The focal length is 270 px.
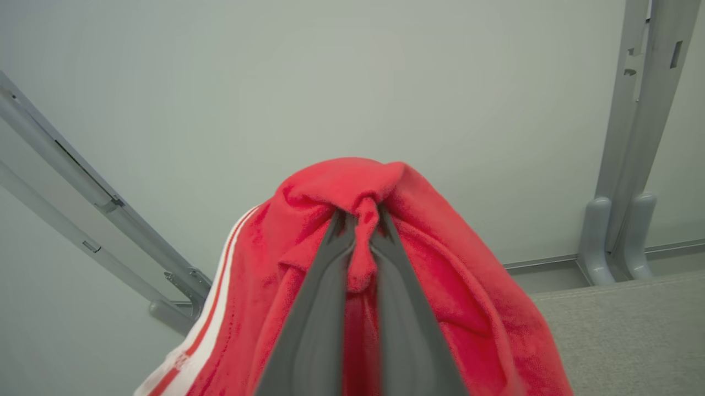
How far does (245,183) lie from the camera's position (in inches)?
21.75

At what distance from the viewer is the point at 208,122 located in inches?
18.80

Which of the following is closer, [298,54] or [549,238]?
[298,54]

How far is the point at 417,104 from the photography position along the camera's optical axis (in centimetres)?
40.7

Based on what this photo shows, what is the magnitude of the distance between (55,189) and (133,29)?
38.7cm

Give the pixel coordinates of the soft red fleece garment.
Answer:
(341, 181)

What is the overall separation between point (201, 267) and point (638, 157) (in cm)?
99.4

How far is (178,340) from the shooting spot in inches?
27.13

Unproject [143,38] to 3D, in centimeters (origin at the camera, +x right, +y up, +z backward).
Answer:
(-32.1, 23.4, -40.1)

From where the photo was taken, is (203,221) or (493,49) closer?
(493,49)

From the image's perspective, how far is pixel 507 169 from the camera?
0.448 m

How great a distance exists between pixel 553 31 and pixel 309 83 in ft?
1.088

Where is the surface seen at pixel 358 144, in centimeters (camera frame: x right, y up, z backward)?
(1.2, 7.7, -46.1)

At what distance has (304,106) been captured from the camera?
1.426ft

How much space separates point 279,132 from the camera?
18.45 inches

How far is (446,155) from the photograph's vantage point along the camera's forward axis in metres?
0.451

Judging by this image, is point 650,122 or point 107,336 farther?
point 107,336

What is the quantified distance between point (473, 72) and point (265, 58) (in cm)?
30.0

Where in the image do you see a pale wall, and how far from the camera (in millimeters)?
(275,82), 417 millimeters
